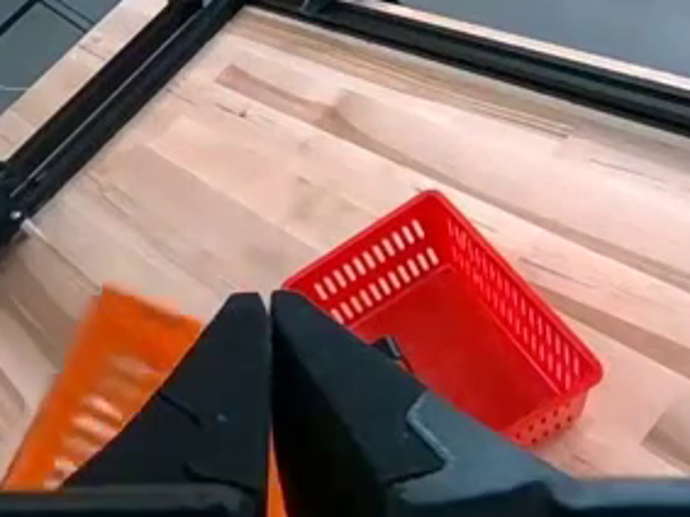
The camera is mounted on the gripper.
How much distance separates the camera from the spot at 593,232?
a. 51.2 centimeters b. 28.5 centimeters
a
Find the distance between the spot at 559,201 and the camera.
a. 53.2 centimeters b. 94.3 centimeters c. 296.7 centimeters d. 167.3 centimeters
a
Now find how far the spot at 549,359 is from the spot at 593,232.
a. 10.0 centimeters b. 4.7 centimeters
a
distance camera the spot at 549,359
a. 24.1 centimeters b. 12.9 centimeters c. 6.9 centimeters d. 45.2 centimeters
d
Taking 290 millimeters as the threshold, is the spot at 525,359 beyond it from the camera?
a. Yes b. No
a
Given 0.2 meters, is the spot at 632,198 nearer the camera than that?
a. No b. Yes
a
